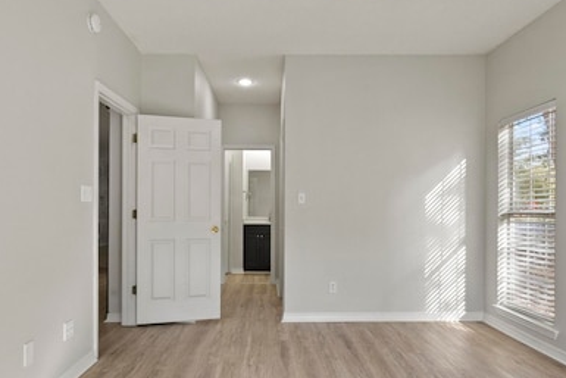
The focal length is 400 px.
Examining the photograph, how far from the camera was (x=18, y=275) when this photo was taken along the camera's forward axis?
2.06 m

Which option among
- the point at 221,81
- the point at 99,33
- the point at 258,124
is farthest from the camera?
the point at 258,124

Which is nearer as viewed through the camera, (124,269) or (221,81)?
(124,269)

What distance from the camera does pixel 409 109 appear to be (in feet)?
13.8

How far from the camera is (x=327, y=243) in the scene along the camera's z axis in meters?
4.13

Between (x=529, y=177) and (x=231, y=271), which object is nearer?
(x=529, y=177)

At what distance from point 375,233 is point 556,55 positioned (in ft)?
7.00

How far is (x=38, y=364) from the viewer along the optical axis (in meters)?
2.24

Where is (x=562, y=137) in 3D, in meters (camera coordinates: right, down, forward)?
(2.14, -0.39, 3.11)

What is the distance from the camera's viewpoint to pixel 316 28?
358 centimetres

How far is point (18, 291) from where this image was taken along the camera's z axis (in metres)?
2.06

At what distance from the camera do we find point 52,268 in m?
2.39

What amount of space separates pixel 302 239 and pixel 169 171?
1499mm

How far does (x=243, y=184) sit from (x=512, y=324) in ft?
15.0

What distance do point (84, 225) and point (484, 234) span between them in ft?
12.2

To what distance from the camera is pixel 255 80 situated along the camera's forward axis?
506cm

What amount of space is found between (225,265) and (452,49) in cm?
445

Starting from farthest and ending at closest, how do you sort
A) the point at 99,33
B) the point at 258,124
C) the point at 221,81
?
the point at 258,124 > the point at 221,81 > the point at 99,33

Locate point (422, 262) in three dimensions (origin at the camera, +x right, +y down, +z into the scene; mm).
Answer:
(1429, 759, 4119)

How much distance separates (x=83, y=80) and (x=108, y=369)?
2.08 meters

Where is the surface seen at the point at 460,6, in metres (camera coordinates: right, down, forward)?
(1.40, -1.44, 3.22)

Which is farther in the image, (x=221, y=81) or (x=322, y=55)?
(x=221, y=81)

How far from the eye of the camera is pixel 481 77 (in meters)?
4.26
